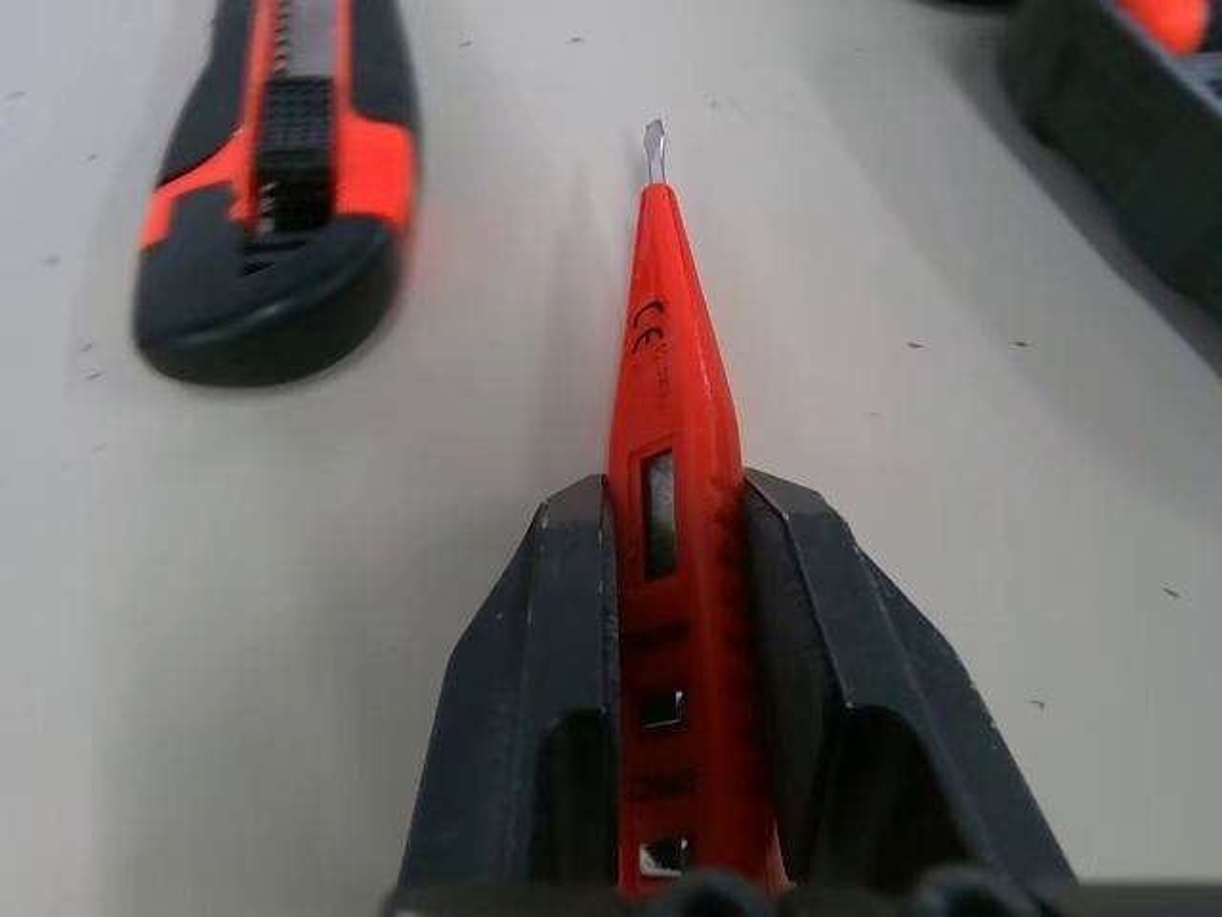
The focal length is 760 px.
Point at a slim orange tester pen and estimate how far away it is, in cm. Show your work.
Position in the image: (661, 402)
Edges: (612, 507), (740, 503)
Span in the image = √((740 − 612)² + (507 − 503)²) = 128 px
Actual span ≈ 1.5 cm
Distance = focal length × actual span / span in the image = 760 × 1.5 / 128 = 8.9 cm
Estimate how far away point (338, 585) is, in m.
0.10
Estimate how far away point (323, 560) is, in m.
0.10
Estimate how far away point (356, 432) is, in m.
0.11
